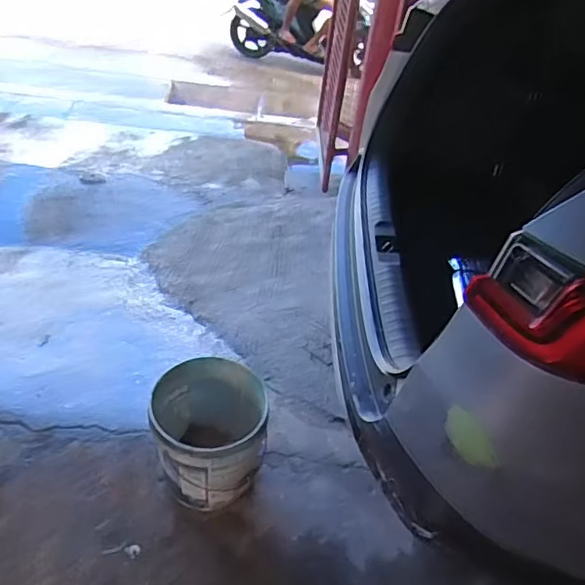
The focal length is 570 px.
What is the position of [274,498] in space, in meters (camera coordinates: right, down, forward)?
(-0.052, 0.615, 1.691)

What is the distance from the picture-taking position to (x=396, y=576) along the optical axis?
1.527 metres

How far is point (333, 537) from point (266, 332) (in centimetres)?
96.4

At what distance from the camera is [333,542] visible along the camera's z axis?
5.218ft

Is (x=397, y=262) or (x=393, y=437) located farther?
(x=397, y=262)

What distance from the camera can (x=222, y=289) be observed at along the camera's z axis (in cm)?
271.9

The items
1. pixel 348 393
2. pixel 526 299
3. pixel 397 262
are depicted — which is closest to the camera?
pixel 526 299

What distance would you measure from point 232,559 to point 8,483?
0.687 meters

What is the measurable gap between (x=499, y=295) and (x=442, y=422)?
0.869ft

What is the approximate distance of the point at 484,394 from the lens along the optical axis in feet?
2.933

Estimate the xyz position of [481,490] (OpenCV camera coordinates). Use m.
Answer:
(0.324, 0.338, 0.971)

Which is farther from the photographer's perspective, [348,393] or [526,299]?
[348,393]

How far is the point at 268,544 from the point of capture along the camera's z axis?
1.564m

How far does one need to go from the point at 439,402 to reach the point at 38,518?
3.988 feet

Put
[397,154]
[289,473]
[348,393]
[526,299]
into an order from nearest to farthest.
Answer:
[526,299]
[348,393]
[289,473]
[397,154]

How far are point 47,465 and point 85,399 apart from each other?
292 millimetres

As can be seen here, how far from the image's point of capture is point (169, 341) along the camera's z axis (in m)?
2.313

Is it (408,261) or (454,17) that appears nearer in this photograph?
(454,17)

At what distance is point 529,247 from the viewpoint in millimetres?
794

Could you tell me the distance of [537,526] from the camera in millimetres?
945

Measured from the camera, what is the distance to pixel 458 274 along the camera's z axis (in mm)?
1665

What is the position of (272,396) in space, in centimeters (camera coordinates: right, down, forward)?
(-7.2, 37.9, 206.7)

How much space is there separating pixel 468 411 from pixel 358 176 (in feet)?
4.063
